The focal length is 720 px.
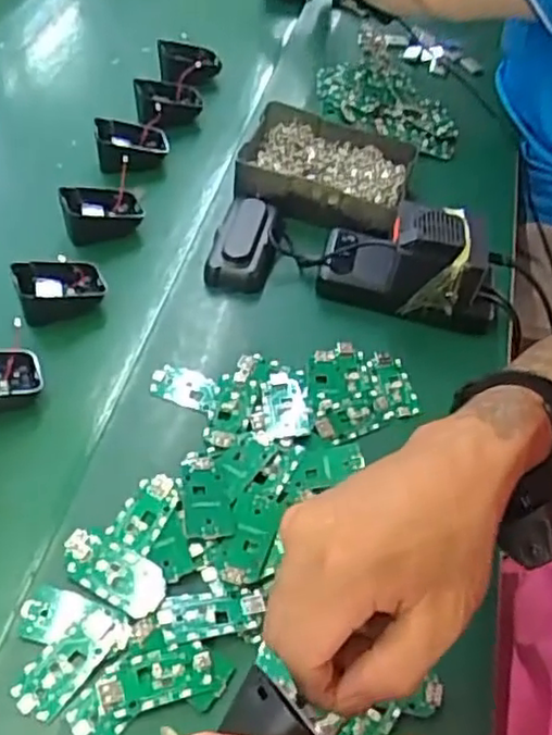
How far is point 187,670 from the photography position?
0.417 m

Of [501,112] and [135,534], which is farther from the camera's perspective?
[501,112]

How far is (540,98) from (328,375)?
0.429 metres

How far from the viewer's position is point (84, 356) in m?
0.591

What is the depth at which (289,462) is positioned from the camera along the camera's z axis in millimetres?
515

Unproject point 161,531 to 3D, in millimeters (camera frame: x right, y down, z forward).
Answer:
(-74, 106, 468)

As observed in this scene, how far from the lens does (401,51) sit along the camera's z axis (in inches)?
37.52

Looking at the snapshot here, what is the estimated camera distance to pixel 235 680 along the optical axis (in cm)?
42.1

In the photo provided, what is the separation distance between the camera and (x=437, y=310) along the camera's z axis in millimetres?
624

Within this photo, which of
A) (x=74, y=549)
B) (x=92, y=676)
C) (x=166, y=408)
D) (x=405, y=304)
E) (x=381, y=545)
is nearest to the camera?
(x=381, y=545)

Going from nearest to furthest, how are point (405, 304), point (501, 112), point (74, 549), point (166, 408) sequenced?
point (74, 549) < point (166, 408) < point (405, 304) < point (501, 112)

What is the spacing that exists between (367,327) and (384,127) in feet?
0.981

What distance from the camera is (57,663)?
1.360ft

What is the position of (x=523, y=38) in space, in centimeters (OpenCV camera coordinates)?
(26.5, -35.0, 78.7)

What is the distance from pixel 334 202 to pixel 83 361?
27.4 centimetres

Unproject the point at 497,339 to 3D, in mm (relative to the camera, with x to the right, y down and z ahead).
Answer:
(197, -25, 638)

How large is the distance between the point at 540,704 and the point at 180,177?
23.69 inches

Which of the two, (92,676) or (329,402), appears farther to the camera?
(329,402)

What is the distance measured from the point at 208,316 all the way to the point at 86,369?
0.107 meters

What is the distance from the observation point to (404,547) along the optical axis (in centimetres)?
26.0

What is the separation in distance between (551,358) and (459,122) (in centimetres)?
52.3

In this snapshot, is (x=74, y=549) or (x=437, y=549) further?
(x=74, y=549)

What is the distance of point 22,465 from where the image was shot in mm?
520
